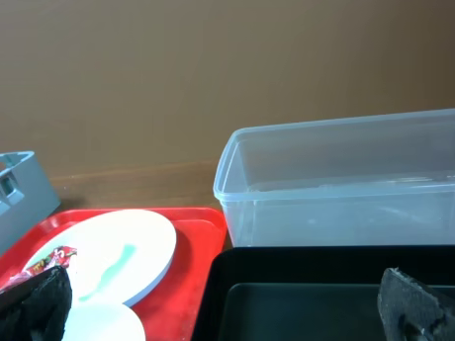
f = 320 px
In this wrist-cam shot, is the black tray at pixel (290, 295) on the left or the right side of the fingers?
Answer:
right
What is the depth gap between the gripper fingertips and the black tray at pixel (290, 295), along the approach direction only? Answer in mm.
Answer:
about 162 mm
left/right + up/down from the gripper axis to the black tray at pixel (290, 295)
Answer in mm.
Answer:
right: 64 mm and down: 175 mm
